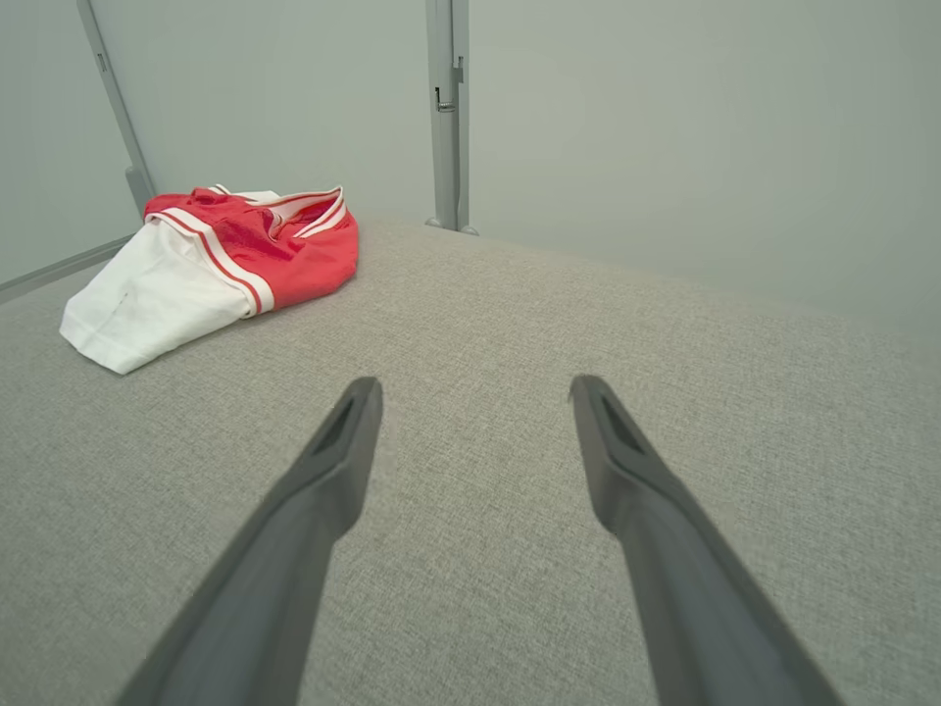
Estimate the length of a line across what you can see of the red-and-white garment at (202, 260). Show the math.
Actual size ≈ 24.8 cm
Edge pixels: (64, 315), (345, 205)
Size in pixels = √((345 - 64)² + (315 - 205)²) = 302 px
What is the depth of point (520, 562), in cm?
19.0
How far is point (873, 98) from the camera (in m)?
0.476
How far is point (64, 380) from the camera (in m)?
0.303
